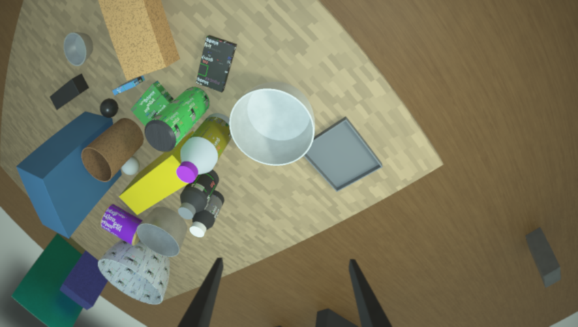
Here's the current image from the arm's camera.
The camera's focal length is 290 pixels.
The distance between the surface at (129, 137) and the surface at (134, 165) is 8.1 centimeters.
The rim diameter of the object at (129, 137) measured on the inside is 7.4 centimeters.
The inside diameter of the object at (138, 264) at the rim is 21.3 centimeters.
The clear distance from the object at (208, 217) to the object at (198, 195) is 0.6 centimeters.
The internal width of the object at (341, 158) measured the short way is 9.6 centimeters.
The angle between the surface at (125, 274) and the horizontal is 78 deg.
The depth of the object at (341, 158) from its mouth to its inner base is 1.0 centimeters.
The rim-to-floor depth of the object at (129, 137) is 11.3 centimeters.
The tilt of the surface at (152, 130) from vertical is 90 deg.
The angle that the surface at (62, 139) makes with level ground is 90 deg.
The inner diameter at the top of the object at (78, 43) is 6.3 centimeters.
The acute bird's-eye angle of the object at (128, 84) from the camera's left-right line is 16 deg.
